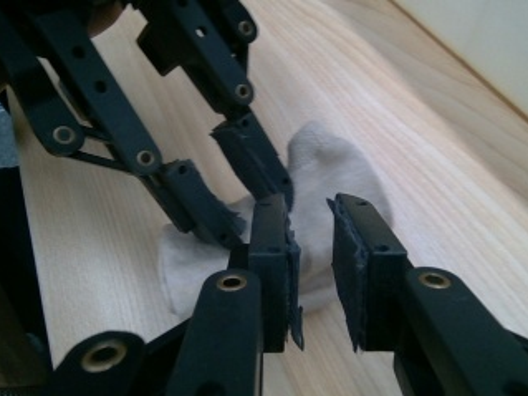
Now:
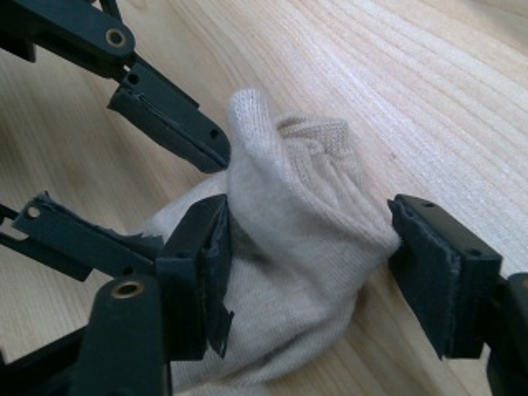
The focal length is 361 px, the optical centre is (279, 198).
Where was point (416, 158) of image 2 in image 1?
[395, 208]
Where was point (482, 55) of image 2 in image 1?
[446, 152]
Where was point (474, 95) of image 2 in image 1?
[438, 176]
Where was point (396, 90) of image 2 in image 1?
[388, 162]
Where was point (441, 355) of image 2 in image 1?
on the gripper
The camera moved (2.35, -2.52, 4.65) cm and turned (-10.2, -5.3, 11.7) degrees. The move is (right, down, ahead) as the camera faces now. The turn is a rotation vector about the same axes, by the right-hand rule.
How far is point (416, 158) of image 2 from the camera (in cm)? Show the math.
Same point in image 1: (395, 208)
Lens distortion: small
Corrected for the turn = (395, 208) rotated by (10.2, 5.3, -11.7) degrees = (428, 114)
Shift in y = 114 - 158 = -44 px
Pixels from centre = 114 - 198 = -84 px
Depth = (focal length * move down - pixels from centre * move ahead) / shift = (361 * (-2.52) - (-84) * 4.65) / (-44) = (-909.72 - (-390.6)) / (-44) = -519.12 / (-44) = 11.8 cm
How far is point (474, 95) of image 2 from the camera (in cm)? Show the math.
Same point in image 1: (438, 176)
Lens distortion: small
Corrected for the turn = (438, 176) rotated by (10.2, 5.3, -11.7) degrees = (471, 69)
Shift in y = 69 - 95 = -26 px
Pixels from centre = 69 - 198 = -129 px
Depth = (focal length * move down - pixels from centre * move ahead) / shift = (361 * (-2.52) - (-129) * 4.65) / (-26) = (-909.72 - (-599.85)) / (-26) = -309.87 / (-26) = 11.9 cm
